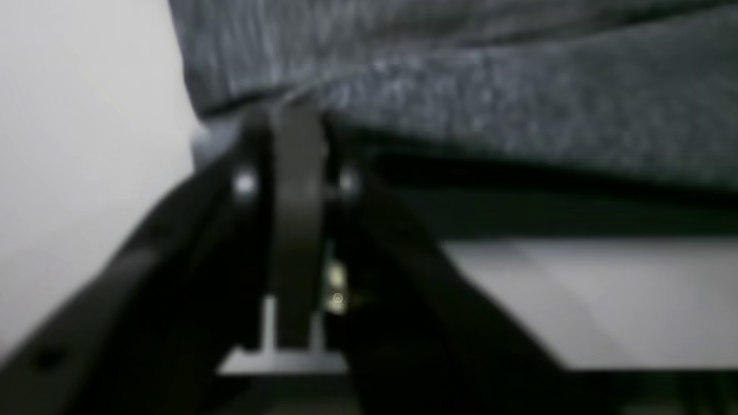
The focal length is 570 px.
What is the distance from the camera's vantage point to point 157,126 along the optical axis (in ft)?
0.61

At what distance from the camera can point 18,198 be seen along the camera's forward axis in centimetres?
19.3

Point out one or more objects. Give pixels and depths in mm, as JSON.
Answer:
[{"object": "hem", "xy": [498, 106], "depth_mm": 158}, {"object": "t-shirt", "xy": [546, 6], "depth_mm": 170}]

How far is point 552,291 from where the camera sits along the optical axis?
189 millimetres

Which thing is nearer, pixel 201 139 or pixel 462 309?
pixel 462 309

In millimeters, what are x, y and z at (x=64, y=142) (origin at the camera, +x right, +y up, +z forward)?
(-108, 23, 188)

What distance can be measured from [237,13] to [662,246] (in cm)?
14.7

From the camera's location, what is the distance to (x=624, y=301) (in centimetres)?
19.0

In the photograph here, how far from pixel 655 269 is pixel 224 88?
14.3cm

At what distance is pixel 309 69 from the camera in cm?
17.3

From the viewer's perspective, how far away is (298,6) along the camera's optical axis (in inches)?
6.84

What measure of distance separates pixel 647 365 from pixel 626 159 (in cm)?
7.2

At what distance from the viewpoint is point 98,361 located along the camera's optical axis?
60 mm

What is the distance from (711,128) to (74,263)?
8.13 inches

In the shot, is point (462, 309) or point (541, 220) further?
point (541, 220)

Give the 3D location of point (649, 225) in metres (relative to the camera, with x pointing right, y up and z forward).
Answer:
(0.082, -0.005, 0.184)

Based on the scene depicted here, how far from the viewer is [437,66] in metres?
0.16
